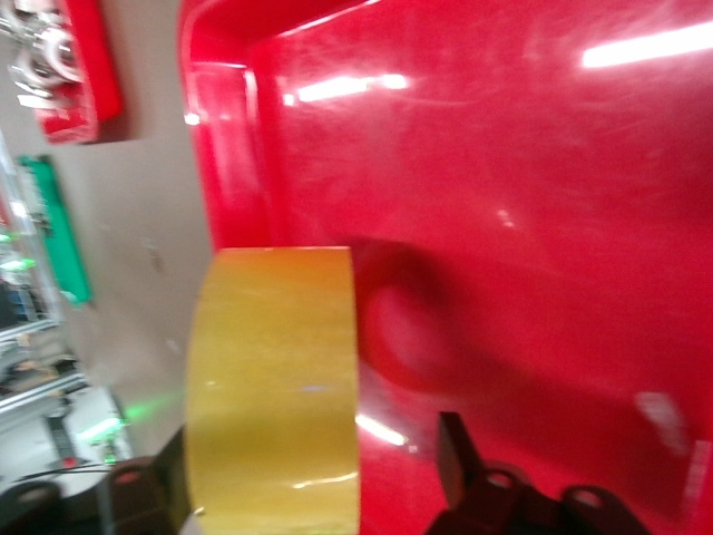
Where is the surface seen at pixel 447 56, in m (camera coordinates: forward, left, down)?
(0.143, -0.029, -0.071)

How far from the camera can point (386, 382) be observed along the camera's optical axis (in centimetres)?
22.0

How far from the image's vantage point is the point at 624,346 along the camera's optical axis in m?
0.127

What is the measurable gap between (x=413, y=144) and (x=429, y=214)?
1.08 inches

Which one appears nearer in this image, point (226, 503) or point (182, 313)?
point (226, 503)

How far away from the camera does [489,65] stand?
133mm

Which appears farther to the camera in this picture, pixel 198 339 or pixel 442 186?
pixel 442 186

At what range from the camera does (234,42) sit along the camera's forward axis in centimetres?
21.7

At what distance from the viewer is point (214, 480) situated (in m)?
0.113

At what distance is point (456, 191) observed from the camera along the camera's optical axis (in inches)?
6.14

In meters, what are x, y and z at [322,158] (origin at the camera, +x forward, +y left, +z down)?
(0.208, 0.018, -0.053)

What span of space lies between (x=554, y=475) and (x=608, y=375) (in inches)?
2.01

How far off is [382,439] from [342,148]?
15.6cm

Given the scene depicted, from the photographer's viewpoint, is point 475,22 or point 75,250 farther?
point 75,250

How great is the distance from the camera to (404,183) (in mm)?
173

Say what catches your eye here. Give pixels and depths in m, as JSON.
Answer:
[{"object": "tape", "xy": [273, 378], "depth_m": 0.114}, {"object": "tray floor", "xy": [500, 224], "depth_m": 0.146}]

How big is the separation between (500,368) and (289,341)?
87 mm

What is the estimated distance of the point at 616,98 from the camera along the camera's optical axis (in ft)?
0.363
